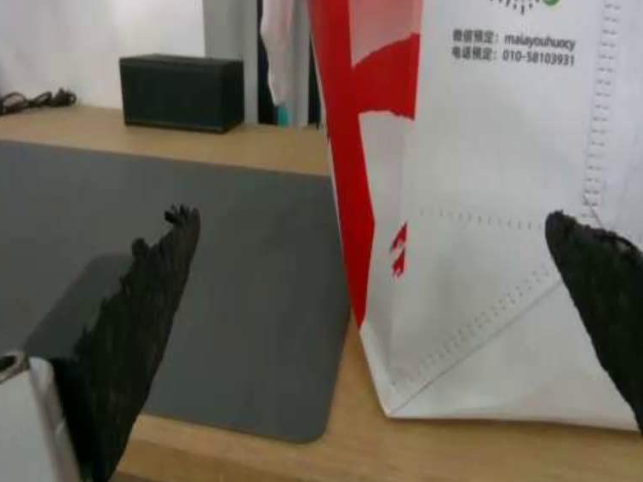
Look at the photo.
Estimate depth: the point at [457, 57]. 0.196 meters
Which is the closer of the two, the point at [78, 361] or the point at [93, 20]? The point at [78, 361]
What's the camera's distance to the point at [606, 358]? 0.096 meters
Tell me which of the point at [48, 176] and the point at [463, 153] is more distant from the lens. The point at [48, 176]
Estimate the distance that separates the point at [606, 358] and the point at [457, 57]. 0.133 meters
